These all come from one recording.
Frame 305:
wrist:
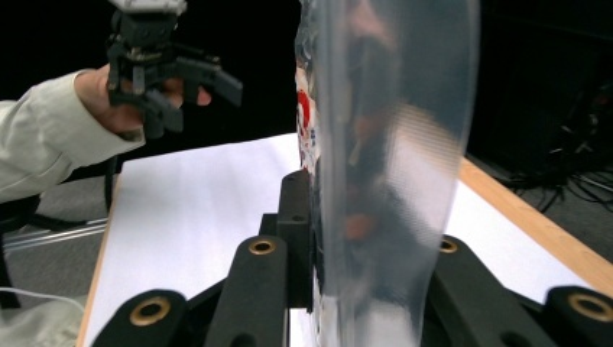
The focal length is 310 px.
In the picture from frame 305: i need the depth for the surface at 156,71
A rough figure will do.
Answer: Roughly 32 cm
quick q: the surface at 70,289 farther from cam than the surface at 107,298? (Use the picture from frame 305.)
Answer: Yes
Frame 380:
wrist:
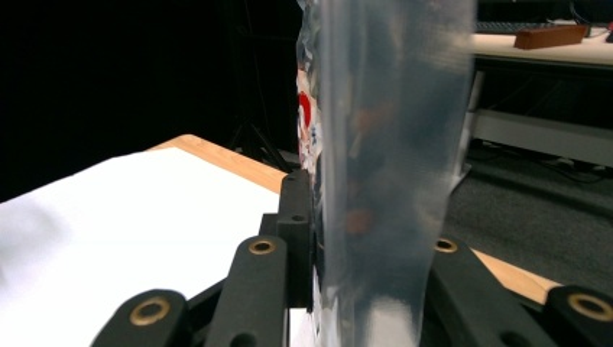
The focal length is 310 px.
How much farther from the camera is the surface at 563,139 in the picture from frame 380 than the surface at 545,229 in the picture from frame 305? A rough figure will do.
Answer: 82 cm
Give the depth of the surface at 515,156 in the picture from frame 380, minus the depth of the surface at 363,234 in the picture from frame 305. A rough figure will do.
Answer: 167 cm
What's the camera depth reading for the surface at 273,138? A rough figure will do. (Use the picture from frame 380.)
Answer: Roughly 179 cm
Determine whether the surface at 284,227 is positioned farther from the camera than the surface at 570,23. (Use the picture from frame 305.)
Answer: No
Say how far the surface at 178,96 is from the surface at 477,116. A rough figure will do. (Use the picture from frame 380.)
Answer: Roughly 137 cm
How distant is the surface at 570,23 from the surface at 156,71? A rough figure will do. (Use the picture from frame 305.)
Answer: Roughly 124 cm
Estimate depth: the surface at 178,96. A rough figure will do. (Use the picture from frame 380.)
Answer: Roughly 142 cm
